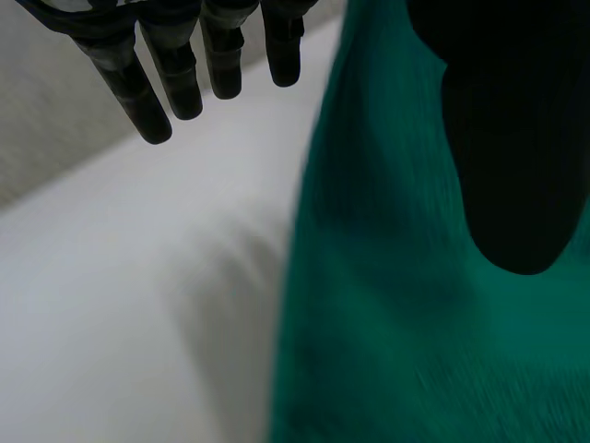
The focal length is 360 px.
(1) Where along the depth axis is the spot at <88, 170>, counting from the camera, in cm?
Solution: Roughly 50.3 cm.
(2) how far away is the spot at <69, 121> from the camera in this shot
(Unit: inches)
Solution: Roughly 20.3 in.
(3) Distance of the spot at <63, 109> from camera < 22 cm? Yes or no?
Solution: No.
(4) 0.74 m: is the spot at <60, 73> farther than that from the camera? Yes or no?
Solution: No.
